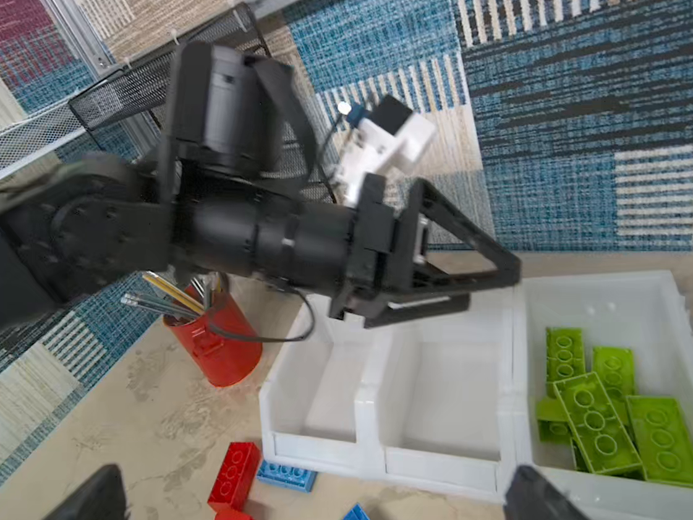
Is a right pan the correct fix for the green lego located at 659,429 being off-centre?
yes
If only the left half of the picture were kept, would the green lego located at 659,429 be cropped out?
yes
